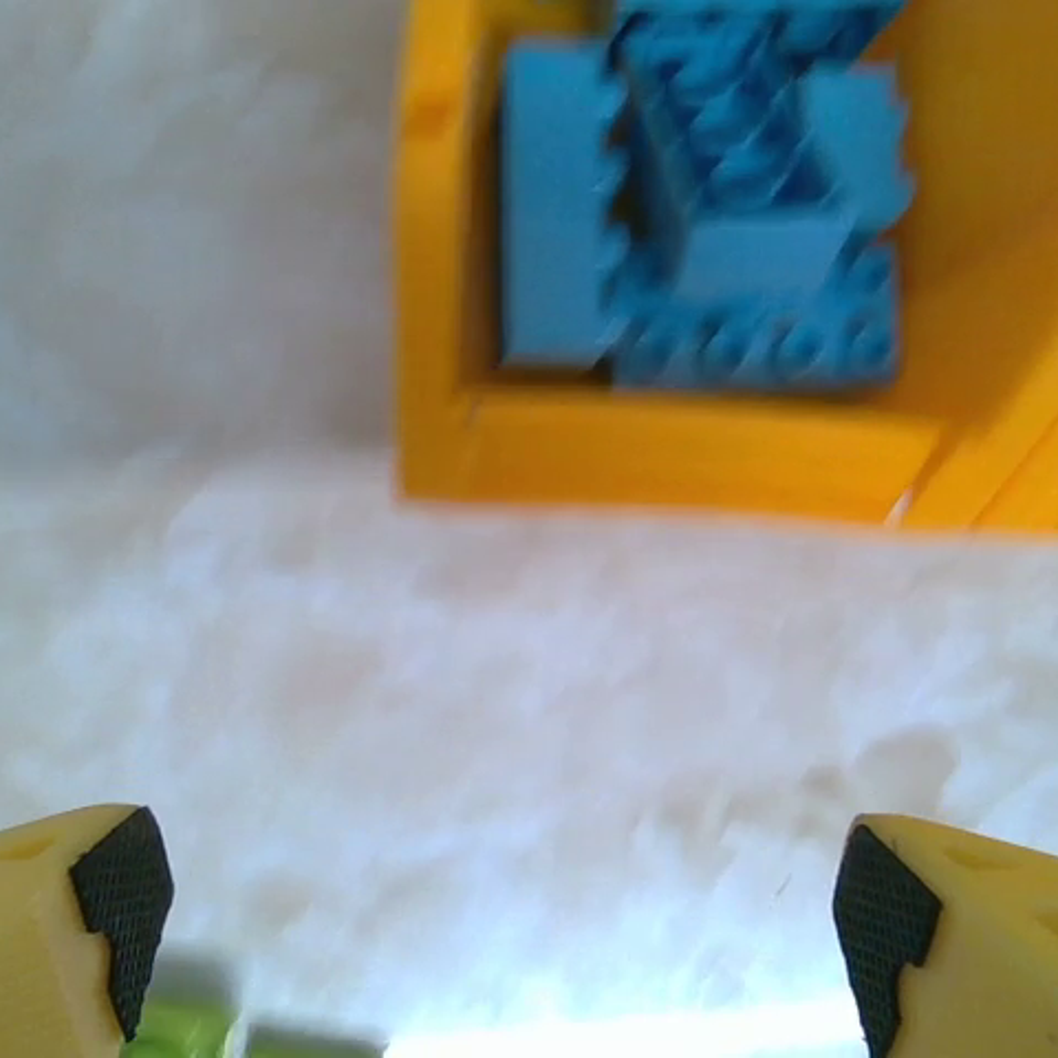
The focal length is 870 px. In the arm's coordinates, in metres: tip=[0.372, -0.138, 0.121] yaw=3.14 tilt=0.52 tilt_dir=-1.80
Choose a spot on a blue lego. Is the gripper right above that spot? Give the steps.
Blue lego: pixel (563, 98)
Spot straight below the gripper: (437, 708)
Error right in the image: about 0.022 m
Error up in the image: about 0.126 m
Image right, in the arm's axes = (cos(yaw), sin(yaw)) = (cos(3.14), sin(3.14)) = (-1.000, 0.002)
Image up, in the arm's axes = (-sin(yaw), cos(yaw)) = (-0.002, -1.000)
Move = error right * image right + error up * image up = 0.022 * (-1.000, 0.002) + 0.126 * (-0.002, -1.000) = (-0.022, -0.126) m
Target = tip + move = (0.372, -0.138) + (-0.022, -0.126) = (0.350, -0.264) m
Distance to move = sqrt((-0.022)^2 + (-0.126)^2) = 0.128 m
Lined up (within 0.02 m)? 0.128 >= 0.02, so no
